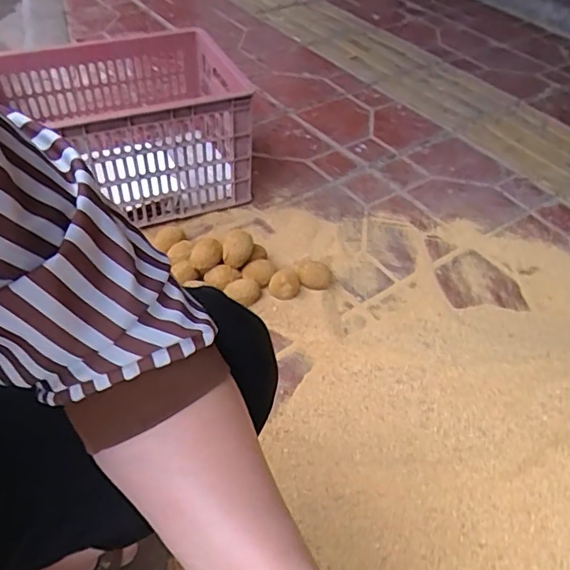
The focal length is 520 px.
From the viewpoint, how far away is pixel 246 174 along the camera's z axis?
1.032 m

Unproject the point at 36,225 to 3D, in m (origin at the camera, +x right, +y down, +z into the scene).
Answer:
(-0.107, -0.026, 0.226)

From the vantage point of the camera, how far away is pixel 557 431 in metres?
0.556

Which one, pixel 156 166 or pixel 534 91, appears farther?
pixel 534 91

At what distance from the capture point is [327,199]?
1106 millimetres

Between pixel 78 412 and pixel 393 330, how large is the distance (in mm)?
656

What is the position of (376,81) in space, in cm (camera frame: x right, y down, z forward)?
(26.1, -57.6, 147.8)

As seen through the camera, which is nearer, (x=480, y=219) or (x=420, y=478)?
(x=420, y=478)

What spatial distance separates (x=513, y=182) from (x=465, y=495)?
81.6 cm

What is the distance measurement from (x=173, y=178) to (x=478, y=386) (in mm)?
666

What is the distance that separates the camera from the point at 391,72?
154.5 centimetres

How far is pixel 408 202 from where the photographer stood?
110.4cm

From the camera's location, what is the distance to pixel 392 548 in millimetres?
572

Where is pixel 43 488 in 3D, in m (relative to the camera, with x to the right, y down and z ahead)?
(-0.163, 0.138, 0.353)

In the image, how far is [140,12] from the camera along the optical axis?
5.805 feet

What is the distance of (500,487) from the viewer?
1.796 ft

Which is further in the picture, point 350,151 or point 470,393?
point 350,151

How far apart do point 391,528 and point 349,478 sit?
0.244 feet

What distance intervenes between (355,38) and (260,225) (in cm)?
100.0

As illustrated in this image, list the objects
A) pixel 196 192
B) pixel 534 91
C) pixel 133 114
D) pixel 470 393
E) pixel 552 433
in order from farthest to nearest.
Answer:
pixel 534 91 > pixel 196 192 > pixel 133 114 > pixel 470 393 > pixel 552 433

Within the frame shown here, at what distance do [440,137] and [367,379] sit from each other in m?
0.758

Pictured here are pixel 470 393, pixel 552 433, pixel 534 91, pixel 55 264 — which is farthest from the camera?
pixel 534 91

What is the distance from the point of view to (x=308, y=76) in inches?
58.96
